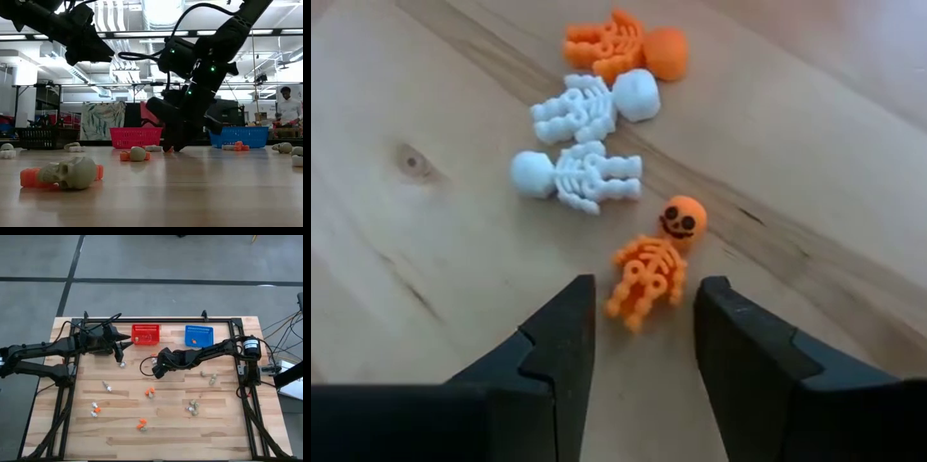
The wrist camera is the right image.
1. in my own camera frame should I move up or down so I'm pointing straight at the orange skeleton at (x=654, y=262)
up
